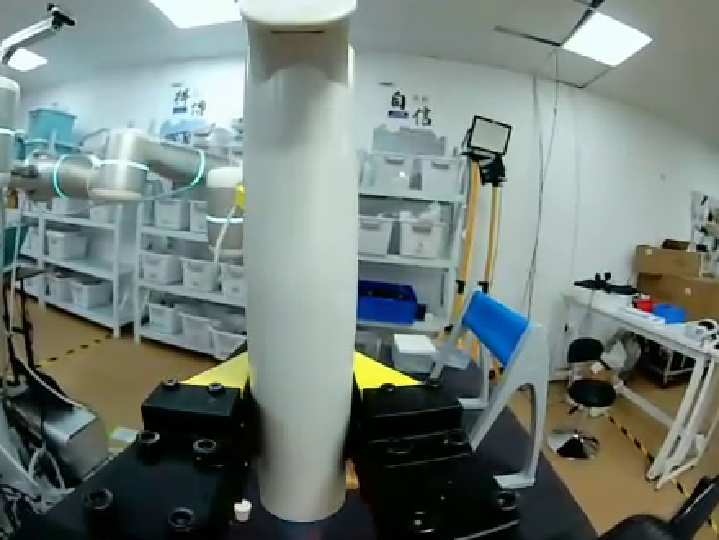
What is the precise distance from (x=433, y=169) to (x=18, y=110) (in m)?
5.470

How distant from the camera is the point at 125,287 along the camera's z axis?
2.556 meters

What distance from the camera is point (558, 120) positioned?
8.430ft

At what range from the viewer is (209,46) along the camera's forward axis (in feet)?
7.911

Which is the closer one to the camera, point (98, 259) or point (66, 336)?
point (66, 336)

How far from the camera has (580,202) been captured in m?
2.648

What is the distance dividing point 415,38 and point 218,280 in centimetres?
242.0

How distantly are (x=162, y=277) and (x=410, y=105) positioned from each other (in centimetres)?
239.6

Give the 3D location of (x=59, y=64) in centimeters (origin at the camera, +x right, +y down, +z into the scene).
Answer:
(-317.9, -215.7, 214.1)

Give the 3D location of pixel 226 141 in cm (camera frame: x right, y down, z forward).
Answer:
(-93.1, -90.4, 218.8)

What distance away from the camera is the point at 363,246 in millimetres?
2144

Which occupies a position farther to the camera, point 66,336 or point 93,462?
point 66,336

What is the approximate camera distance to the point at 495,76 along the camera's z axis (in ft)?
8.313

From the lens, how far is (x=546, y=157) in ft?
8.550

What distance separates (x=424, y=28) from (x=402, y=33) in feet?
0.625

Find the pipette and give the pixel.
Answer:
[298,257]

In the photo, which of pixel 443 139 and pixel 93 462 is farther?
pixel 443 139

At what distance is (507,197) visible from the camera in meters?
2.652
